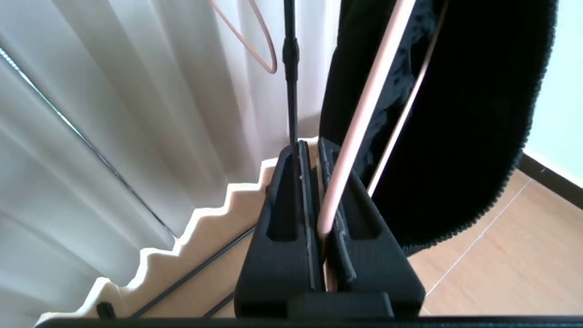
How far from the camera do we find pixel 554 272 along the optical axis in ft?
3.747

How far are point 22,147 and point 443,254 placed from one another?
139.7 centimetres

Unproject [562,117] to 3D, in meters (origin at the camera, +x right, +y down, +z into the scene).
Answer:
(1.100, -0.192, 1.199)

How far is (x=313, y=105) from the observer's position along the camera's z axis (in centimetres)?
133.8

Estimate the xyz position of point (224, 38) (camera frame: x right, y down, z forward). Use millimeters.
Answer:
(-185, -354, 830)

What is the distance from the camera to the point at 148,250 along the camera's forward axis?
1223 millimetres

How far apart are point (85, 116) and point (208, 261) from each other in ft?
2.384

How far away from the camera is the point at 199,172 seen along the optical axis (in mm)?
1138

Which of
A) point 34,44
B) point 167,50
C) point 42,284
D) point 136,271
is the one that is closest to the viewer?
point 34,44

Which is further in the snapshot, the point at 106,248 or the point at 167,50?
the point at 106,248

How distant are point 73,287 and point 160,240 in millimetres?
321

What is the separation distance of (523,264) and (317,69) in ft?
3.679

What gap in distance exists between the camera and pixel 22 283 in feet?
2.949

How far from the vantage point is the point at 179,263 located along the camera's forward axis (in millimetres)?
1218

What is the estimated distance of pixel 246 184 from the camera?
1405 millimetres

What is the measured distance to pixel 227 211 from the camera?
1.356 metres

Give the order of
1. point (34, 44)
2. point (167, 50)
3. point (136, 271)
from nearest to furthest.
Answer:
1. point (34, 44)
2. point (167, 50)
3. point (136, 271)

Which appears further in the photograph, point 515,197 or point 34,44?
point 515,197

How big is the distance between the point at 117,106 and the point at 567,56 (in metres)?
1.525

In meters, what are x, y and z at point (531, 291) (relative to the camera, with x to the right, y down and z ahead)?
(0.901, 0.472, 1.108)

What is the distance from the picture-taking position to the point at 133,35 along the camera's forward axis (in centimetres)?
67.4

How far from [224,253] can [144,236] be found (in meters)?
0.318

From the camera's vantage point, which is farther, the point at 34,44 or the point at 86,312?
the point at 86,312
